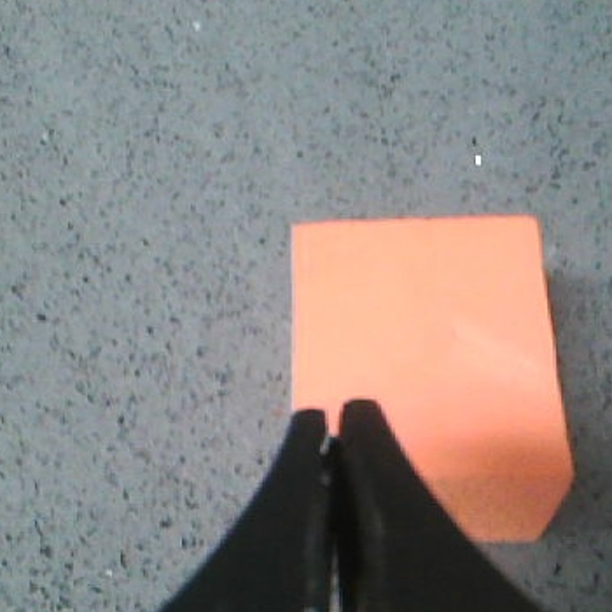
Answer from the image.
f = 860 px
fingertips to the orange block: 8cm
